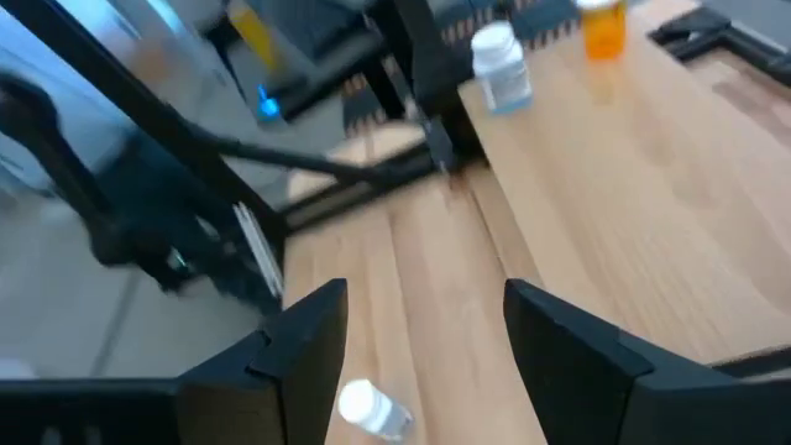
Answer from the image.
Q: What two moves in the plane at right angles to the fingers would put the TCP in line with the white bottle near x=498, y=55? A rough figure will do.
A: Right by 94 millimetres; up by 74 millimetres.
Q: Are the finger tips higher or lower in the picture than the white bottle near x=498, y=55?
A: Lower.
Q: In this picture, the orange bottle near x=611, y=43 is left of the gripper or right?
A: Right.
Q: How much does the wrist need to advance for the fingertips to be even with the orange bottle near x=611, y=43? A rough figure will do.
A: 358 millimetres.
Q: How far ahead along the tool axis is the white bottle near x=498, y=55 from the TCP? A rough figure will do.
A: 333 millimetres.
